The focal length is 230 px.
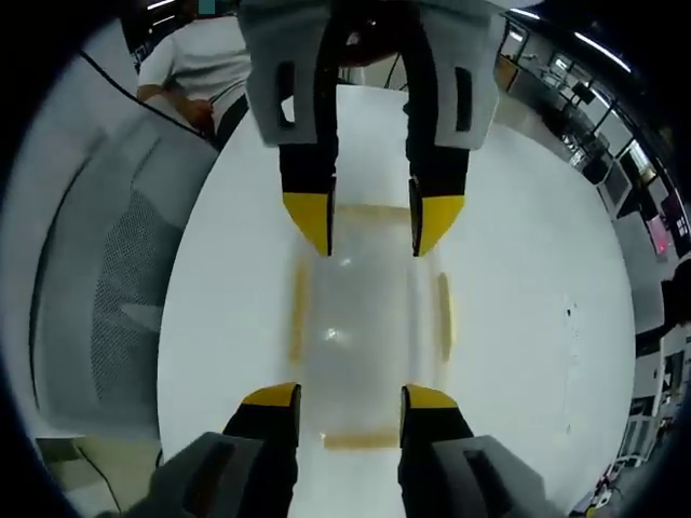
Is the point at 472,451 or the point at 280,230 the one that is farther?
the point at 280,230

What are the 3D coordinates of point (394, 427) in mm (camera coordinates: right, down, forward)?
(48, 152, 186)

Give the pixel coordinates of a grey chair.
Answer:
[119,291]

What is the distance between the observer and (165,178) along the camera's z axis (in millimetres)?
232

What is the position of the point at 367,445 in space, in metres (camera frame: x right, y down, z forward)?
(0.021, 0.168, 0.179)

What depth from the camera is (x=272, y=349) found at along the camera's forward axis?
207mm

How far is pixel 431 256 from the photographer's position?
0.249m

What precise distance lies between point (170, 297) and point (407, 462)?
0.286m

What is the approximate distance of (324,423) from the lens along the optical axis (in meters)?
0.185

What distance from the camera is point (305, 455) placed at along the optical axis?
0.171 metres

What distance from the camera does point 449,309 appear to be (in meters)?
0.229

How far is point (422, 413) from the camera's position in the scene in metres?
0.074

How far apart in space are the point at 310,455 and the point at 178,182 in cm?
39.5

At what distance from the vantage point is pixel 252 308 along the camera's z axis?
0.718ft

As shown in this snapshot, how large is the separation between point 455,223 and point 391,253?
10.3cm

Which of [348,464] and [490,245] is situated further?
[490,245]

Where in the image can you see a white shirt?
(200, 65)

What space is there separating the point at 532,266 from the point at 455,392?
0.726ft

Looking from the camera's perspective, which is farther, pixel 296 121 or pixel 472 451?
pixel 296 121
